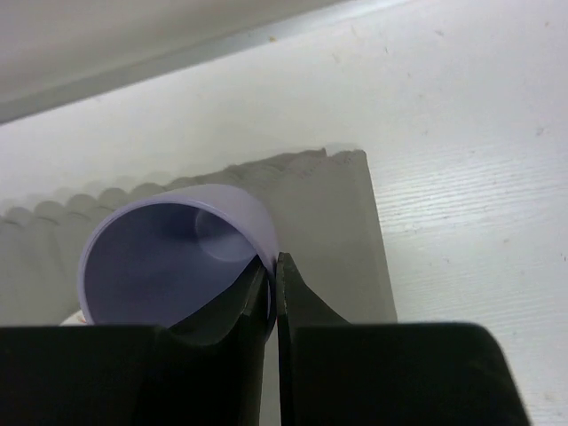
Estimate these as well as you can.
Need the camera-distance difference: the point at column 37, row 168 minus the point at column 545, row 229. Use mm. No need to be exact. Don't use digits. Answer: One hundred two millimetres
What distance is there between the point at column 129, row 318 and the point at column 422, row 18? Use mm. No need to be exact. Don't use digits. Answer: Three hundred twenty-one millimetres
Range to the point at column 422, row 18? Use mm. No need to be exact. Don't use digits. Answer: Three hundred millimetres
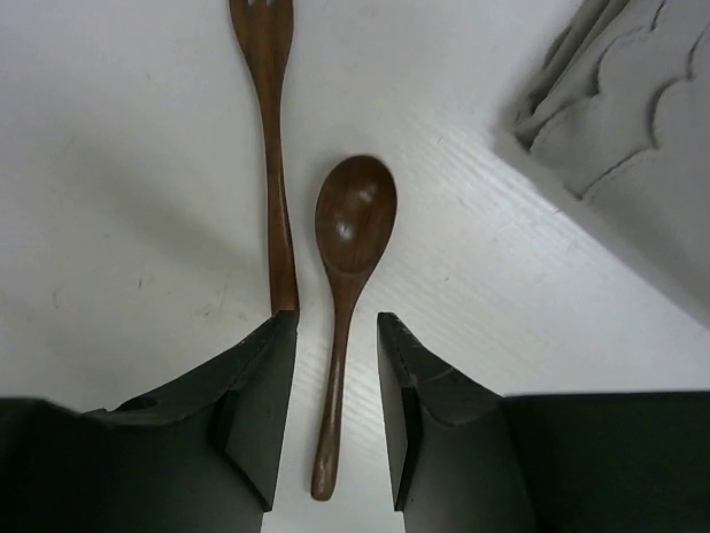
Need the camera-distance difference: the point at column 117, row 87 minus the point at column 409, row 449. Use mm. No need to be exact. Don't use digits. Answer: Ninety-seven millimetres
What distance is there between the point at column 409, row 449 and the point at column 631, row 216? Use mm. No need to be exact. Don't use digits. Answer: One hundred fifty-five millimetres
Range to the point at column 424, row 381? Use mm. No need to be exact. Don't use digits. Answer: Eighty-five millimetres
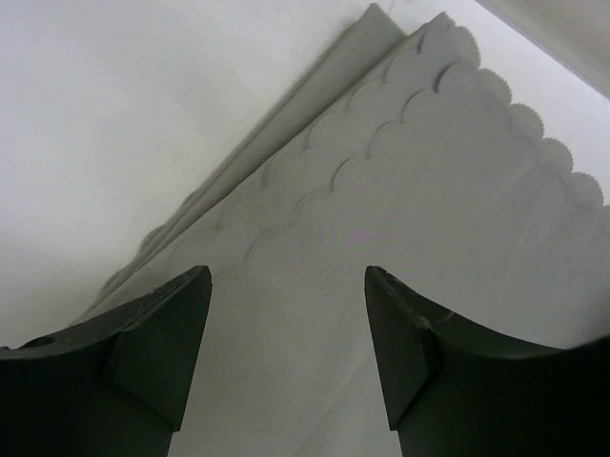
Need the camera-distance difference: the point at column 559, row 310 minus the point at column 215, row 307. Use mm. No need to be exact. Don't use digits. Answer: Fifty-two millimetres
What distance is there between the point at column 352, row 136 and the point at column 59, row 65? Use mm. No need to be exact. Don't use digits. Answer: One hundred eighty-six millimetres
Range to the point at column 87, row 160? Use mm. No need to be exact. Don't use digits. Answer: Two hundred nineteen millimetres
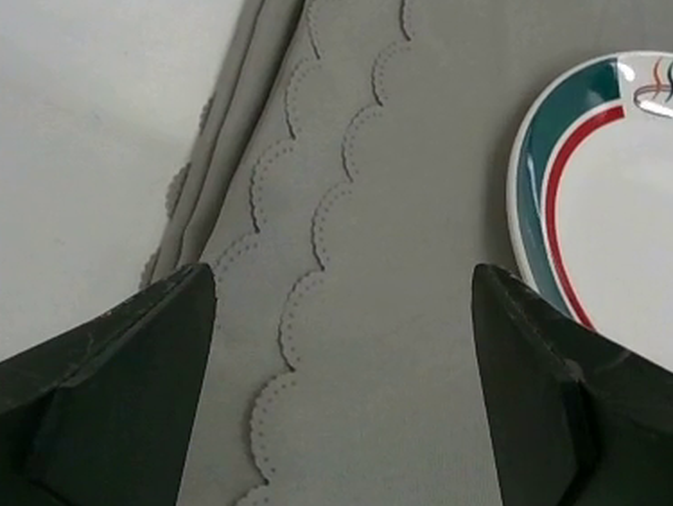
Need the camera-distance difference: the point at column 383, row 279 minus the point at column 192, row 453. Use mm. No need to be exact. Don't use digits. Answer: Fifty-five millimetres
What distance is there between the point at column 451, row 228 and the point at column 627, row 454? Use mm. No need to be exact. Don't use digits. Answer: Two hundred twelve millimetres
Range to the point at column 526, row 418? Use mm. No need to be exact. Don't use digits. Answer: One hundred one millimetres
